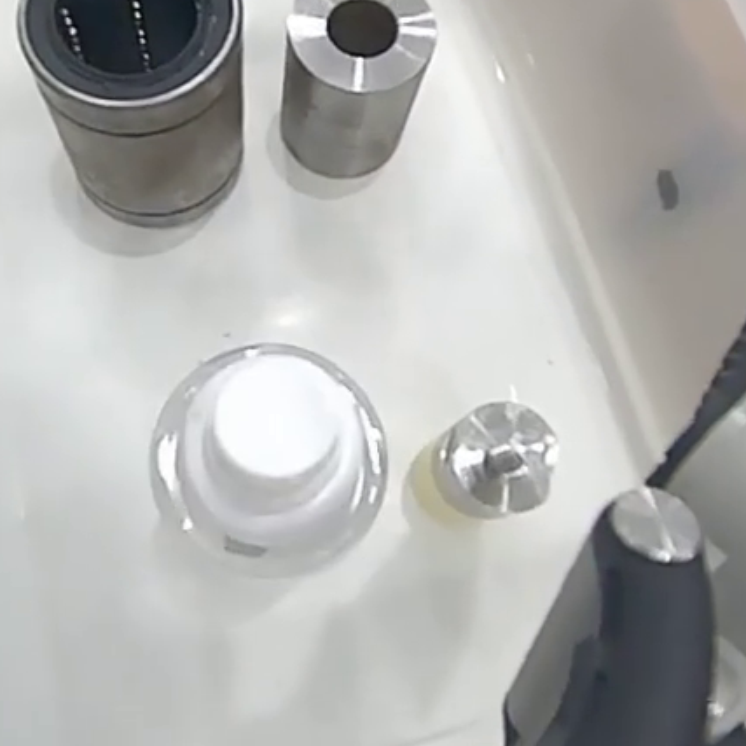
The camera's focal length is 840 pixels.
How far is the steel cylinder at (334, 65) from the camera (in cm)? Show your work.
Physical size ≈ 3.5 cm
Opposite edges: (286, 47), (415, 97)
Apparent size = √((415 − 286)² + (97 − 47)²) = 138 px
Depth = focal length × physical size ÷ apparent size = 840 × 3.5 ÷ 138 = 21.3 cm
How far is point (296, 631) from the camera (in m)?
0.220
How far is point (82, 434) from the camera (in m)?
0.234
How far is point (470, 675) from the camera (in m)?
0.217
